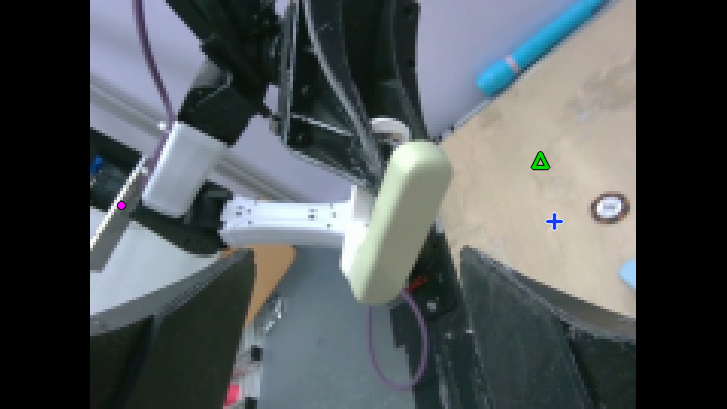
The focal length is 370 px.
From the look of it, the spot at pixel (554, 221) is 47.1 cm from the camera.
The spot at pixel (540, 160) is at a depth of 52.9 cm.
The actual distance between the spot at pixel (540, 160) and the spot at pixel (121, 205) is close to 112.2 cm.
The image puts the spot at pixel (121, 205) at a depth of 108.3 cm.
